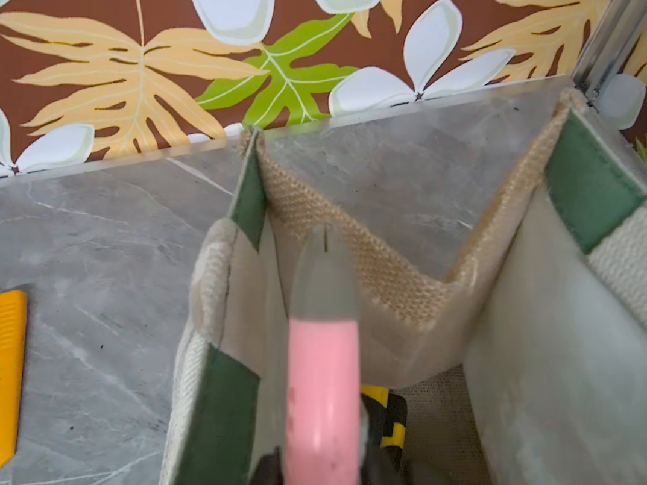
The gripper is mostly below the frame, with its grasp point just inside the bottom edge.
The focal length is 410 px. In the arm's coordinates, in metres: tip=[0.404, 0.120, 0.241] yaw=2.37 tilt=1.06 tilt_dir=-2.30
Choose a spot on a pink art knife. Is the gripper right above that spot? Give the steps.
Pink art knife: at (322, 385)
Where the gripper would land: (312, 477)
Offset right in the image ≈ 0.004 m
Offset up in the image ≈ 0.011 m
Image right, in the arm's axes = (cos(yaw), sin(yaw)) = (cos(2.37), sin(2.37)) = (-0.717, 0.697)
Image up, in the arm's axes = (-sin(yaw), cos(yaw)) = (-0.697, -0.717)
Move = offset right × image right + offset up × image up = 0.004 × (-0.717, 0.697) + 0.011 × (-0.697, -0.717) = (-0.011, -0.005) m
Target = tip + move = (0.404, 0.120) + (-0.011, -0.005) = (0.393, 0.115) m
Length of the move = √((-0.011)² + (-0.005)²) = 0.012 m
Lined up (within 0.02 m)? 0.012 < 0.02, so yes
